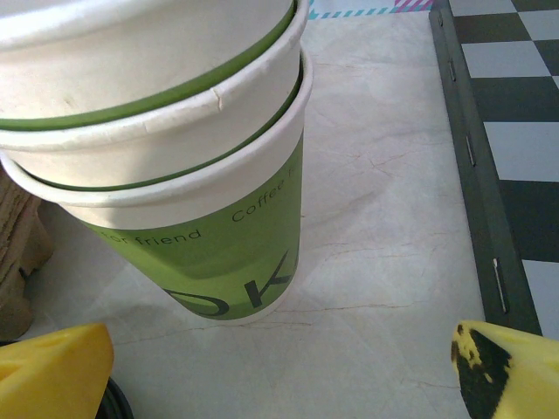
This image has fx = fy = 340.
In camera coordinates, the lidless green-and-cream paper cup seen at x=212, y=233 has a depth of 9.2 cm.
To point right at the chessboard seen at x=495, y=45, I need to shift 13.5 cm to the right and 7.1 cm up.
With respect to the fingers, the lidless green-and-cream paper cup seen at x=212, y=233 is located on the left.
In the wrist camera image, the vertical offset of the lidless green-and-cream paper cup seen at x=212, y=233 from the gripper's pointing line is 2.7 cm up.
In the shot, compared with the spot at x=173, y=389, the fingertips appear higher.
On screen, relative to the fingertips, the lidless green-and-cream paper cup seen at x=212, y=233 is higher.
